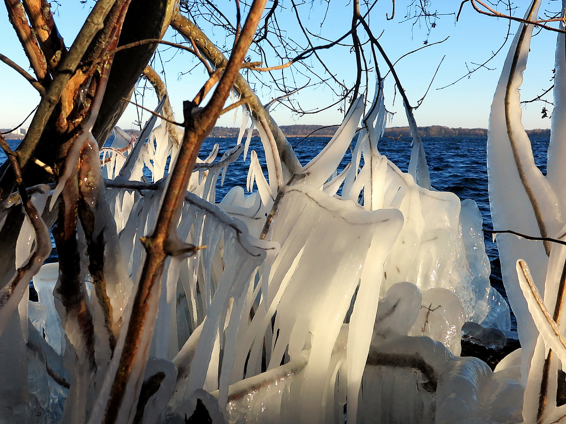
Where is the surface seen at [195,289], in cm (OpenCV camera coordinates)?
(-50, 44, 233)

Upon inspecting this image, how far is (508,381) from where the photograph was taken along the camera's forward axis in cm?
177

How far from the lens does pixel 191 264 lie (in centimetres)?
208

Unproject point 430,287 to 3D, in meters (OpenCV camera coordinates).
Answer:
(1.18, 0.60, 3.35)

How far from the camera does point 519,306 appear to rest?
5.25ft

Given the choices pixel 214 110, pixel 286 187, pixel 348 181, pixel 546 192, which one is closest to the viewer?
pixel 214 110

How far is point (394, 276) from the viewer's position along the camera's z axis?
295 cm

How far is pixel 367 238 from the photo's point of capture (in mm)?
1638

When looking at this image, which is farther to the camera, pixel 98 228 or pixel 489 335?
pixel 489 335

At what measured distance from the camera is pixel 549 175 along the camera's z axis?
1.64 metres

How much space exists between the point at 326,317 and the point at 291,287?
195 millimetres

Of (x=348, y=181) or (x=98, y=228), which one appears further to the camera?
(x=348, y=181)

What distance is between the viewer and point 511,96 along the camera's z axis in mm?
1668

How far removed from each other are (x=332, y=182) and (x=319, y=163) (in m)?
0.42

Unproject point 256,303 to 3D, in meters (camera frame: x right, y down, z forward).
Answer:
(-0.16, 0.55, 2.47)

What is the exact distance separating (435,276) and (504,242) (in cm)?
172

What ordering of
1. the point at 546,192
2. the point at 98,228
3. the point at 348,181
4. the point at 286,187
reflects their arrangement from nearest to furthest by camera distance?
the point at 98,228 → the point at 546,192 → the point at 286,187 → the point at 348,181

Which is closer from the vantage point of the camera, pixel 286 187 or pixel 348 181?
pixel 286 187

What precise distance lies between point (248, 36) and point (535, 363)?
1360 millimetres

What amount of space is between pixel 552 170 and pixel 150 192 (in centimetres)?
152

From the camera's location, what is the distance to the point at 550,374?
1370 millimetres

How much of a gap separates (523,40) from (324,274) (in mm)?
1214

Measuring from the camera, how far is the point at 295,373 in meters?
1.73
